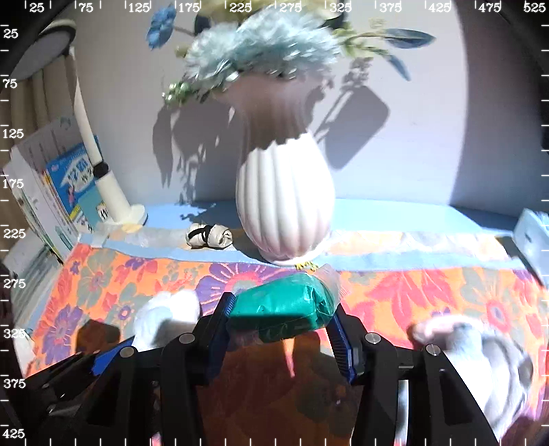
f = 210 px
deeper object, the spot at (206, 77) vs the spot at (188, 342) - The spot at (206, 77)
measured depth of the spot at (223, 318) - 9.6 cm
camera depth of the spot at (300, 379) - 12.3 cm
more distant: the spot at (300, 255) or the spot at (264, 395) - The spot at (300, 255)
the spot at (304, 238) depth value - 17.8 cm
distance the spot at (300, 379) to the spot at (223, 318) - 7.5 cm
